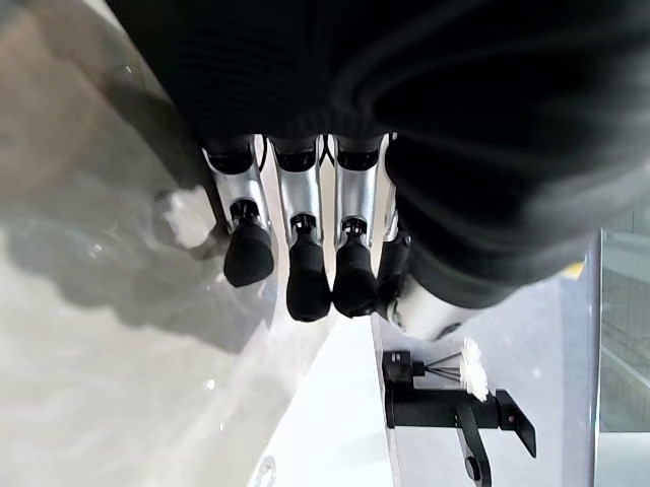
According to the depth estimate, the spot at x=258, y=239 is 12.0cm from the camera.
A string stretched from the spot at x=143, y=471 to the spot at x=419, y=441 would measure 57.0cm.
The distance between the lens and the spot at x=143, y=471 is 9.1cm.
